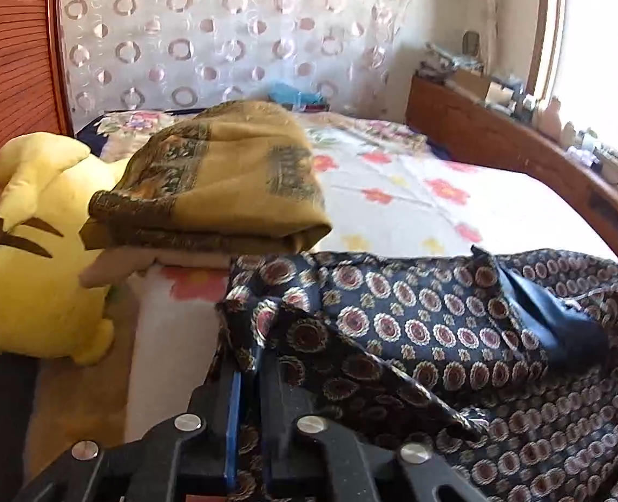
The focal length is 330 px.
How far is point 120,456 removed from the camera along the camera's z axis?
58 millimetres

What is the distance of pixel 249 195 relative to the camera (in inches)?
8.95

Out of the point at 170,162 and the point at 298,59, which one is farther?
the point at 298,59

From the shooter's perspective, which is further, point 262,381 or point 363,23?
point 363,23

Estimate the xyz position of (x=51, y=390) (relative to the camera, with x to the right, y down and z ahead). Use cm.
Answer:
(-34.5, 18.9, 32.4)

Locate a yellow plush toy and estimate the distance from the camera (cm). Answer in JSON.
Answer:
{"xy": [28, 281], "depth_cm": 28.9}

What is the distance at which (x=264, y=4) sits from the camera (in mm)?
1618

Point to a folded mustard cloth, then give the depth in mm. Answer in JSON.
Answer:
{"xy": [219, 184], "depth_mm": 232}

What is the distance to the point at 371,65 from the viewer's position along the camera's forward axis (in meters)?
2.01

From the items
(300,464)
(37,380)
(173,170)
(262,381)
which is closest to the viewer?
(300,464)

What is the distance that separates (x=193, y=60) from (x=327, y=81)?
34.19 inches

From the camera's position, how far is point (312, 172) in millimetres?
274

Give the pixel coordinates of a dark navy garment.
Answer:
(425, 323)

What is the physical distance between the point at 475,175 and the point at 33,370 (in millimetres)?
744

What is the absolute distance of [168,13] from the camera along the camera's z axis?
146.9 centimetres

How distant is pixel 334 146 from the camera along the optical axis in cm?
122.1

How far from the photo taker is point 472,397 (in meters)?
0.14

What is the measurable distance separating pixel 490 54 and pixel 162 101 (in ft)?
7.22

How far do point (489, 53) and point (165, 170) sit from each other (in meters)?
2.39

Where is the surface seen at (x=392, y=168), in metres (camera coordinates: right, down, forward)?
(0.116, -0.113, 0.439)
